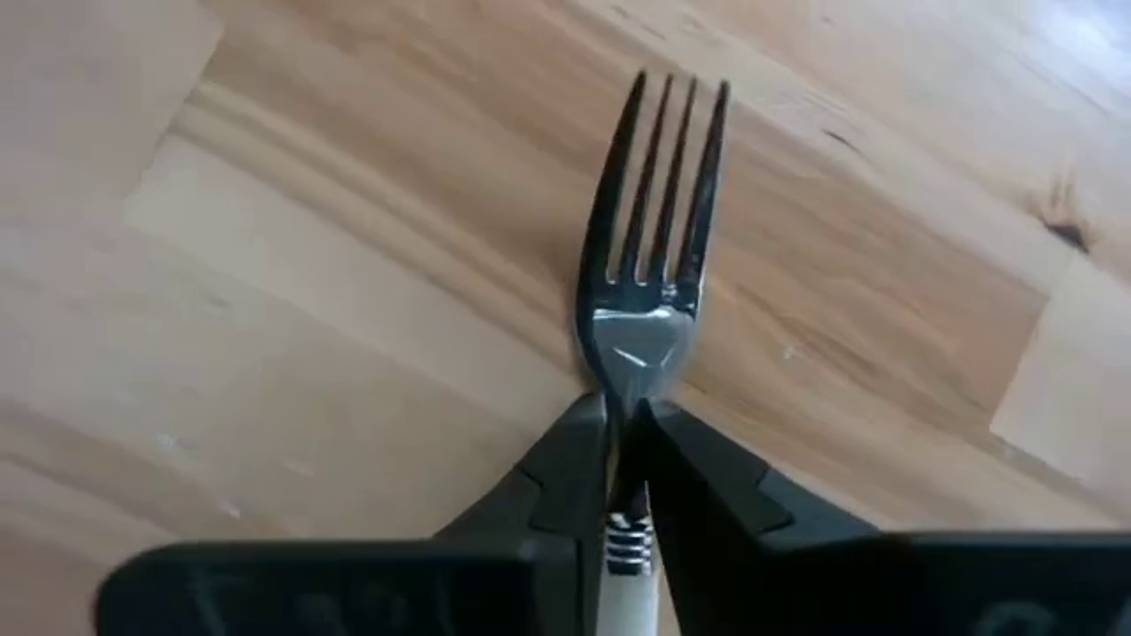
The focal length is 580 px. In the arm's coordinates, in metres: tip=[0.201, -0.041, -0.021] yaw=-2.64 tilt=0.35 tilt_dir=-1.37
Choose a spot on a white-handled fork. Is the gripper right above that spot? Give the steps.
White-handled fork: pixel (652, 265)
Spot straight below the gripper: (631, 417)
Error right in the picture: about 0.002 m
Error up in the picture: about 0.029 m
Picture right, in the arm's axes = (cos(yaw), sin(yaw)) = (cos(-2.64), sin(-2.64)) = (-0.877, -0.481)
Picture up, in the arm's axes = (-sin(yaw), cos(yaw)) = (0.481, -0.877)
Move = error right * picture right + error up * picture up = 0.002 * (-0.877, -0.481) + 0.029 * (0.481, -0.877) = (0.012, -0.026) m
Goal = tip + move = (0.201, -0.041) + (0.012, -0.026) = (0.213, -0.067) m
Length of the move = sqrt(0.012^2 + (-0.026)^2) = 0.029 m
Lined up (within 0.02 m)? 0.029 >= 0.02, so no
